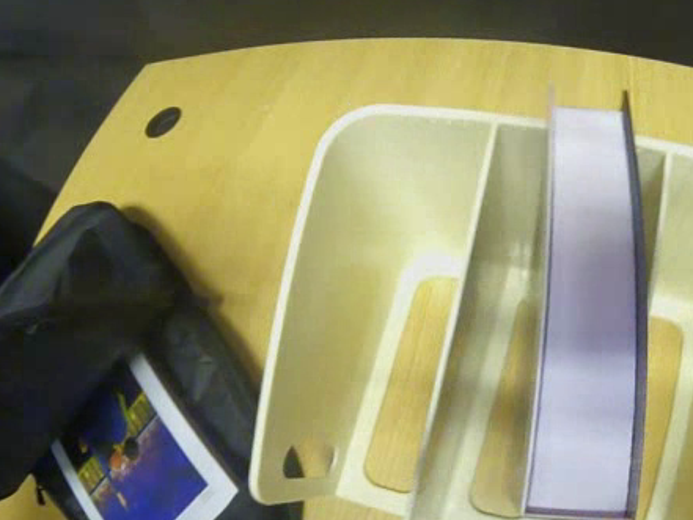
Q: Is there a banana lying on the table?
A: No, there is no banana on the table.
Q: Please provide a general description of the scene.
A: A light wooden table holds a cream-coloured plastic organiser with several compartments, and what appears to be a thick book or binder stands upright in one of them. To the left lies a black fabric item beside a colourful picture with a white border. The area beyond the table is dark.
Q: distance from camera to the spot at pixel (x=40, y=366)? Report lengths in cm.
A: 29.4
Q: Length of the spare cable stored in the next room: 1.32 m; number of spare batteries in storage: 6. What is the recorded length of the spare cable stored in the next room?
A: 1.32 m.
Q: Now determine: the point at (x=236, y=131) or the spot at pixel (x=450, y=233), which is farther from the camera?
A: point at (x=236, y=131)
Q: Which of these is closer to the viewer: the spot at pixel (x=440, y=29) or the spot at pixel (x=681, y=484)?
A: spot at pixel (x=681, y=484)
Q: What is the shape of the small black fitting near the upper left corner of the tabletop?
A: Round.
